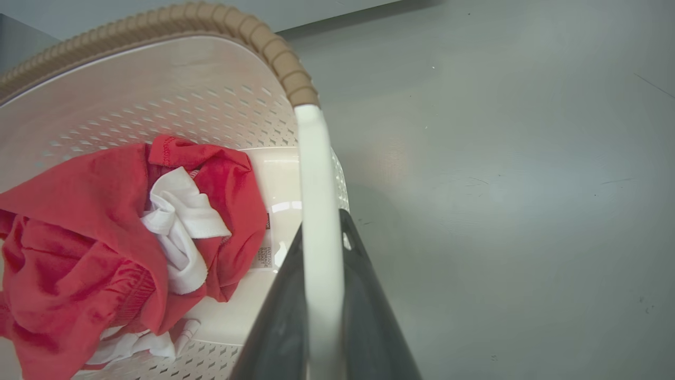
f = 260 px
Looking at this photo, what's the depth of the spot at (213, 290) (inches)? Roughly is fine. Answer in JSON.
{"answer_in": 9}
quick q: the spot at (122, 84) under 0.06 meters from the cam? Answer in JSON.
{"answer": false}
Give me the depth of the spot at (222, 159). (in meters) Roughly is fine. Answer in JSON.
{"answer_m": 0.22}
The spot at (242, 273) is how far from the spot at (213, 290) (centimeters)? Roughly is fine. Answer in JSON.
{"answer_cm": 3}
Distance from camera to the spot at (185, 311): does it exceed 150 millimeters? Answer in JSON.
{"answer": true}
